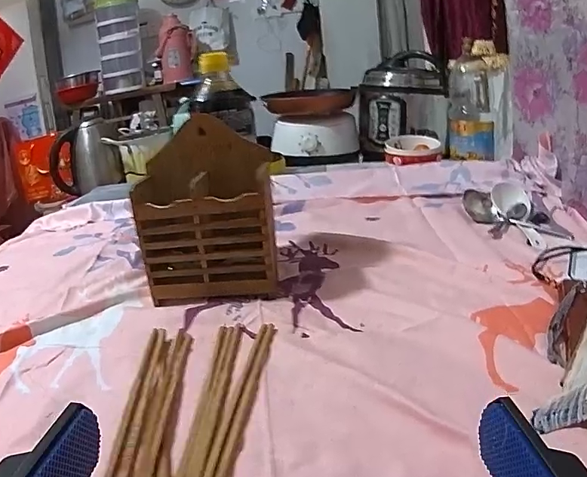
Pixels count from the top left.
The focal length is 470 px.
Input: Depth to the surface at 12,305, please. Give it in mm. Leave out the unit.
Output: 536
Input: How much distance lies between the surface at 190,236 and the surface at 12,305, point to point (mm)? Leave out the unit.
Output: 284
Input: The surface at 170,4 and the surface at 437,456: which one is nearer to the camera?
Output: surface at 437,456
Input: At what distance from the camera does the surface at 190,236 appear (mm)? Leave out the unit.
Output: 489
